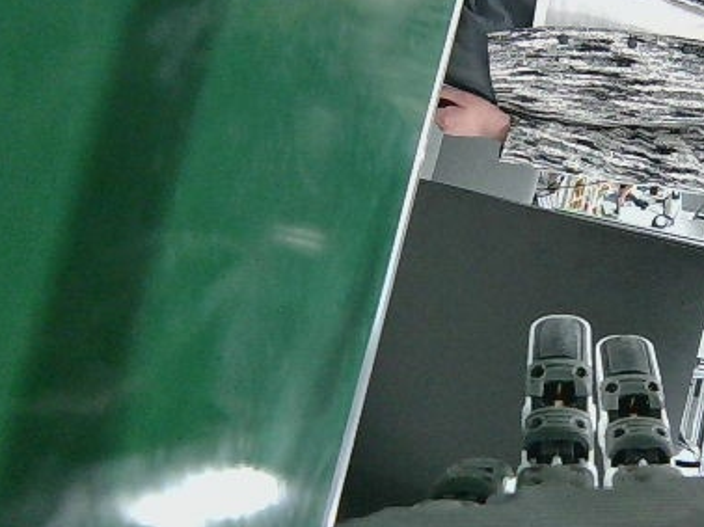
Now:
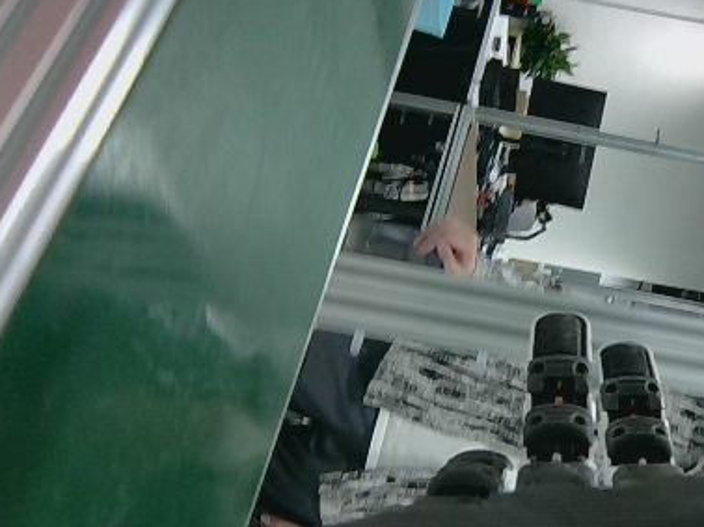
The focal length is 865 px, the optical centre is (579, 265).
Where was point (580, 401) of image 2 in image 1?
moved
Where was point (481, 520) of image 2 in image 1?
on the gripper
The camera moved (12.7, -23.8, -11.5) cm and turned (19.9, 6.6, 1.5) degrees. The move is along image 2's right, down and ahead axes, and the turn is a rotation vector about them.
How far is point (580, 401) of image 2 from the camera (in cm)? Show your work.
Match in image 1: it moved, so can't triangulate
Estimated depth ≈ 23.0 cm
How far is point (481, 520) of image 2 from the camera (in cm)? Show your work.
Match in image 1: it moves with the camera, so can't triangulate
Estimated depth ≈ 10.0 cm
